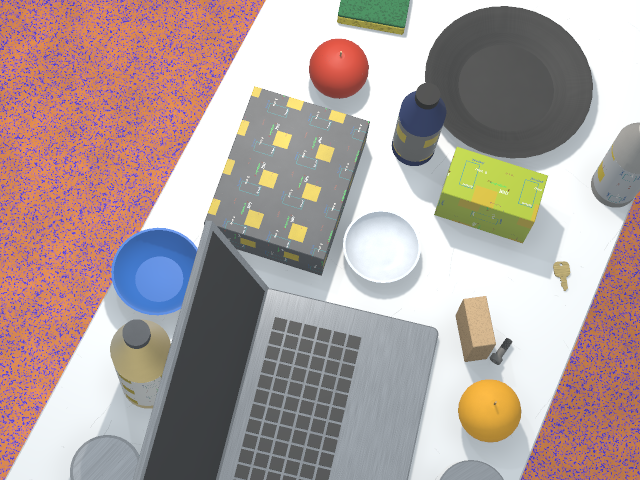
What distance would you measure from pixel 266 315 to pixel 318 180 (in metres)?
0.182

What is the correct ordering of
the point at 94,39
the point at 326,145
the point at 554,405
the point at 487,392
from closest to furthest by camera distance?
the point at 487,392 → the point at 326,145 → the point at 554,405 → the point at 94,39

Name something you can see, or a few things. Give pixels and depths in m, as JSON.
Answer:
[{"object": "bottle", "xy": [419, 125], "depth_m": 1.688}, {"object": "box", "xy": [491, 195], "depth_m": 1.701}]

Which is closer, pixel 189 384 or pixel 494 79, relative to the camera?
pixel 189 384

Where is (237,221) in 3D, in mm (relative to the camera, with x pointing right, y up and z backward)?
(-102, 23, -1690)

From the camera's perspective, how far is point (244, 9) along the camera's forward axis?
8.662 feet

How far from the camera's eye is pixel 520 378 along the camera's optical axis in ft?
5.591

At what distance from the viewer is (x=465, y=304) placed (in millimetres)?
1660

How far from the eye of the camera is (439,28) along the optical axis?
186.9 centimetres

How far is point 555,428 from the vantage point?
2387mm

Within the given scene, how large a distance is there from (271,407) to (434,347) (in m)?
0.217

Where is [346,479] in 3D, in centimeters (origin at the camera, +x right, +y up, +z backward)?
(3.2, -28.8, -163.8)

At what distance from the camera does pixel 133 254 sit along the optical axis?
1.718 metres

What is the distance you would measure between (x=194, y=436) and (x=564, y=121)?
25.95 inches

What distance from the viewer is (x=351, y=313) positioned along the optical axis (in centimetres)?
171.0

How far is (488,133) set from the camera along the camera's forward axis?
1809 mm

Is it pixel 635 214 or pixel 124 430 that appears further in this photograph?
pixel 635 214

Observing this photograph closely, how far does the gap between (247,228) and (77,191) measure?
0.883 metres
